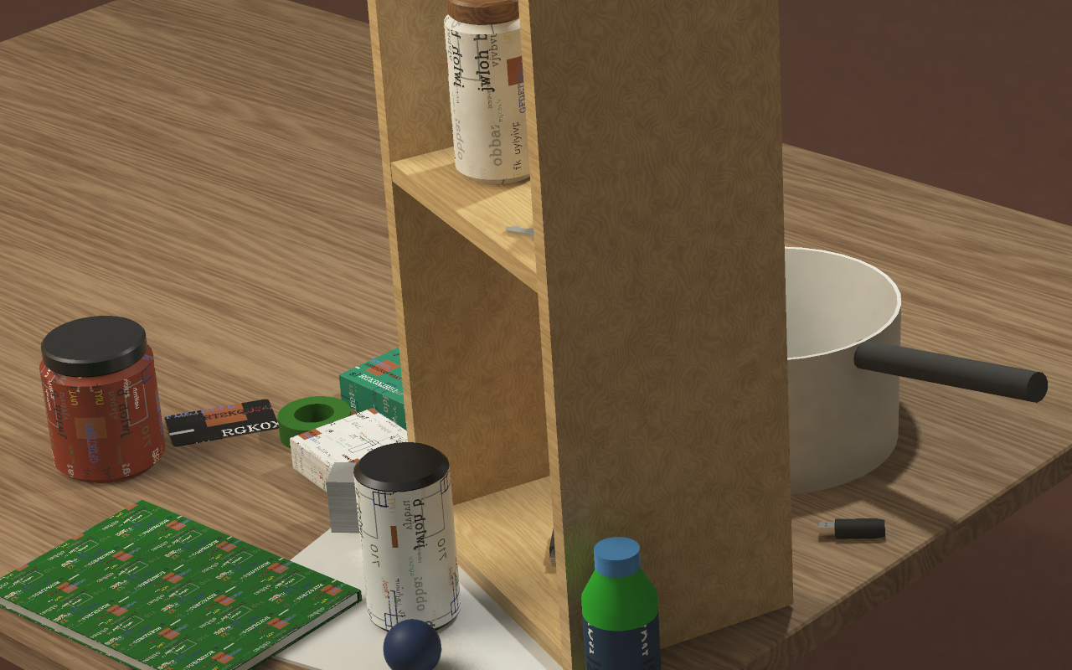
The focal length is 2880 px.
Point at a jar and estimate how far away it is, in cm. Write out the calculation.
Position in the image: (101, 399)
Opposite edges: (89, 316), (113, 481)
Span in pixels = √((113 - 89)² + (481 - 316)²) = 167 px
Real span ≈ 13.1 cm
Distance from the camera = focal length · real span / span in pixels = 2880 · 13.1 / 167 = 225.9 cm
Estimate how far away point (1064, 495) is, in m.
3.603
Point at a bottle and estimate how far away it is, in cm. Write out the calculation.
Position in the image: (620, 610)
Opposite edges: (582, 606), (657, 602)
Span in pixels = √((657 - 582)² + (606 - 602)²) = 75 px
Real span ≈ 4.9 cm
Distance from the camera = focal length · real span / span in pixels = 2880 · 4.9 / 75 = 188.2 cm
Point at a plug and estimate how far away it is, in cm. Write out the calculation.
Position in the image: (853, 528)
Opposite edges: (818, 528), (884, 528)
Span in pixels = 884 - 818 = 66 px
Real span ≈ 4.8 cm
Distance from the camera = focal length · real span / span in pixels = 2880 · 4.8 / 66 = 209.5 cm
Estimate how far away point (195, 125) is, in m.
2.906
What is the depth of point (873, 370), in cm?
211.9
